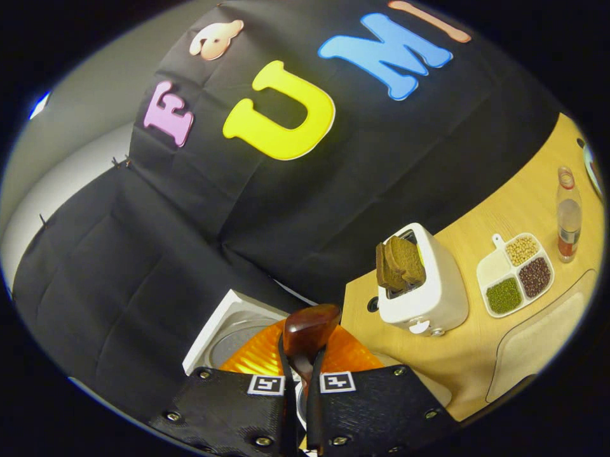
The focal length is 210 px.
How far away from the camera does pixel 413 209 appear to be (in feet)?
1.727

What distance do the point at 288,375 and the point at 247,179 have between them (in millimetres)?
630

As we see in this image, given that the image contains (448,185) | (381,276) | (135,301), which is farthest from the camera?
(135,301)

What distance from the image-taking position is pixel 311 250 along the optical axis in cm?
71.2

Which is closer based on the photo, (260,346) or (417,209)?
(260,346)

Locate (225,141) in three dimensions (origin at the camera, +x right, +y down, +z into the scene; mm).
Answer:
(-249, -312, 556)

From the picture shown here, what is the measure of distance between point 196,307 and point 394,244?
2.661 feet

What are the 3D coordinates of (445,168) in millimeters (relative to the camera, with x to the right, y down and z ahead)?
(369, -180, 422)

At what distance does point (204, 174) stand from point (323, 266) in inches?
22.70

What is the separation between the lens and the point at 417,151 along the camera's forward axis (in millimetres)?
425

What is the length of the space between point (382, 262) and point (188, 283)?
78.5cm

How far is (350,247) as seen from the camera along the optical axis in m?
0.671

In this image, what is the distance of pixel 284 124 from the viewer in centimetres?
48.6

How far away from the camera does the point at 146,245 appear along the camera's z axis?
0.699 meters

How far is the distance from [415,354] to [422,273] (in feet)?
0.711

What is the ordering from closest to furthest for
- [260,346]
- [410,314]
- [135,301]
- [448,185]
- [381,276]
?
1. [260,346]
2. [410,314]
3. [381,276]
4. [448,185]
5. [135,301]

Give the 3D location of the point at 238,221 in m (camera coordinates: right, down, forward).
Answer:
(-0.240, -0.028, 0.714)

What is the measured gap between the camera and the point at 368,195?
54.8cm

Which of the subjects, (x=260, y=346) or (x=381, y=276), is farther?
(x=381, y=276)

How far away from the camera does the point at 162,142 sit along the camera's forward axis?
58.7 centimetres

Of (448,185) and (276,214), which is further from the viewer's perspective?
(276,214)

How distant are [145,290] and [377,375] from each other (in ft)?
3.016

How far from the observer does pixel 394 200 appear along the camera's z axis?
53.0cm
